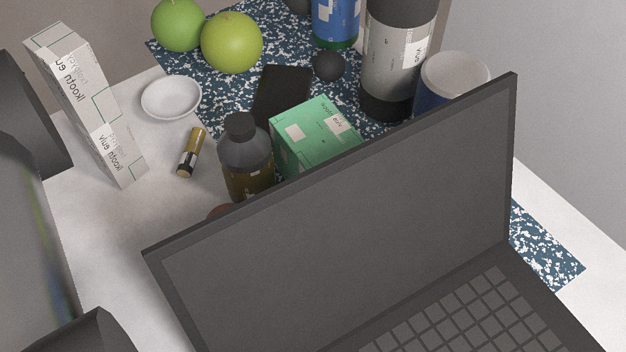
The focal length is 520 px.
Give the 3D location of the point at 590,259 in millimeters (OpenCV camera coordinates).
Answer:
(294, 88, 554)

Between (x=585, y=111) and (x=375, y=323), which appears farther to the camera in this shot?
(x=585, y=111)

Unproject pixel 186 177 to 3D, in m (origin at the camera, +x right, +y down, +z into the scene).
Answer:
(-0.149, 0.002, 0.620)

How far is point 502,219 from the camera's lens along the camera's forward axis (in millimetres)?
526

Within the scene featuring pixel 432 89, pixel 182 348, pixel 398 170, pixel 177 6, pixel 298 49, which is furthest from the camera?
pixel 298 49

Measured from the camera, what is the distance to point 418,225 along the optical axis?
466 millimetres

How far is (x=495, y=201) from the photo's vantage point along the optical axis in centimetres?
50.5

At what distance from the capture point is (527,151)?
3.711 ft

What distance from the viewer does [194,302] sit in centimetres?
38.3

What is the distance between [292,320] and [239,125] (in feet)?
0.63

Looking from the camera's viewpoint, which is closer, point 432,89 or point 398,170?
point 398,170

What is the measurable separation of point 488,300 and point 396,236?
0.14 meters

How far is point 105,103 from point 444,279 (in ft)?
1.25

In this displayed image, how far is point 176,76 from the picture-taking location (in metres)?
0.69

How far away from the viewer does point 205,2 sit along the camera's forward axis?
1883mm

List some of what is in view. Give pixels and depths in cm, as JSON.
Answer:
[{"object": "bowl", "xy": [172, 98], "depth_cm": 68.7}, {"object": "battery", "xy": [191, 152], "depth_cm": 62.1}, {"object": "bottle", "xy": [245, 157], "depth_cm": 52.4}, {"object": "box", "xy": [87, 101], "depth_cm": 50.1}]

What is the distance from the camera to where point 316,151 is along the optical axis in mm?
531

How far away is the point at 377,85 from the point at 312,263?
0.27 meters
